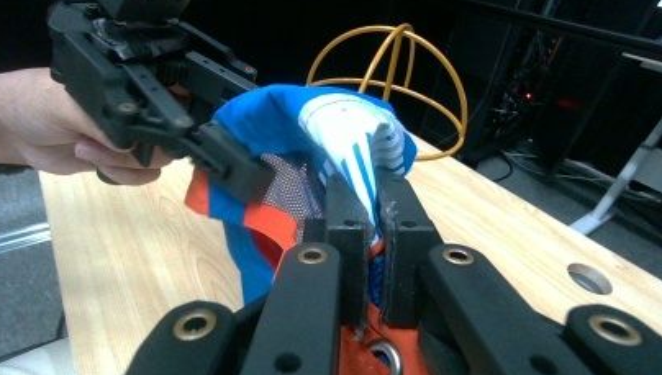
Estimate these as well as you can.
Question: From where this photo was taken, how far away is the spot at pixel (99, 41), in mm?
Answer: About 163mm from the camera.

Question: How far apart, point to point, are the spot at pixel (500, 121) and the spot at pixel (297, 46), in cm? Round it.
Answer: It's about 115cm.

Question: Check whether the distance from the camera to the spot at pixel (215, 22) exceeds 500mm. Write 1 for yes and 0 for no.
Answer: 1

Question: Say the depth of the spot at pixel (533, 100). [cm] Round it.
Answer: Its depth is about 190cm.

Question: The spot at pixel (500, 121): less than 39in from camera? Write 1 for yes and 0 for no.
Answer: 0

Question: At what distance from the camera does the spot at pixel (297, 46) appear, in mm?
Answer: I'd say 1410mm.

